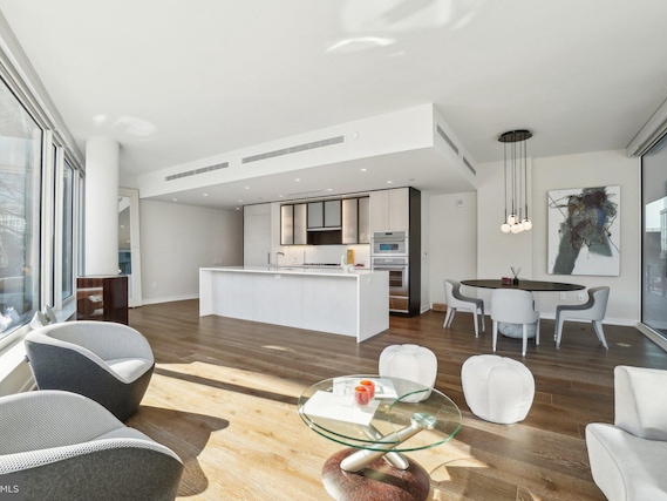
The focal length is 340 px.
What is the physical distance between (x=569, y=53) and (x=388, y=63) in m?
1.58

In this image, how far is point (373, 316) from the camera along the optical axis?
16.4ft

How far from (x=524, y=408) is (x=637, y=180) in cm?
545

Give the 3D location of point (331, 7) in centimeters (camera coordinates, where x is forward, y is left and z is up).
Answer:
(250, 2, 179)

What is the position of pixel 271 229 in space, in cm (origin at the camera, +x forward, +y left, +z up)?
(863, 161, 54)

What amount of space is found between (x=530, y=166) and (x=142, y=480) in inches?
289

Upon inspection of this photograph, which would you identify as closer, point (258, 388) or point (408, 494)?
point (408, 494)

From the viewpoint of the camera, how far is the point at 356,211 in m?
7.49

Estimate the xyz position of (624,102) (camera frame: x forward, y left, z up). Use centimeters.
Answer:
(419, -344, 175)

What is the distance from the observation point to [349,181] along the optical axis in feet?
20.1

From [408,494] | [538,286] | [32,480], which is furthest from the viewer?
[538,286]

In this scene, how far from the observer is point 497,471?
6.42ft

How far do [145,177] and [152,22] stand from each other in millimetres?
5717

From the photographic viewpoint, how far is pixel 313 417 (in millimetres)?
1711

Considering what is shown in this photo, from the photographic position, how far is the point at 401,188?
6.74 metres

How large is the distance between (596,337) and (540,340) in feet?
3.11

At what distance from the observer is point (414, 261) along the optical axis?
22.4 ft

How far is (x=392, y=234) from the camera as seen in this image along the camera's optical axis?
6.87 metres

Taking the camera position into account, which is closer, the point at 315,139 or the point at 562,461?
the point at 562,461

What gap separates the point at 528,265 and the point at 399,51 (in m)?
5.09

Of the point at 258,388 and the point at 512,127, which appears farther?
the point at 512,127

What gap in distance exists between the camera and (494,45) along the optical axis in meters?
2.98

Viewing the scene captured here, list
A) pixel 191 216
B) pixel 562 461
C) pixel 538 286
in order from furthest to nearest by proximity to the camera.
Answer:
pixel 191 216 > pixel 538 286 > pixel 562 461
